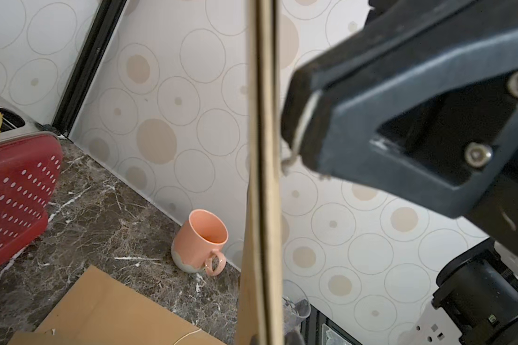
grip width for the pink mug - 10.3 cm.
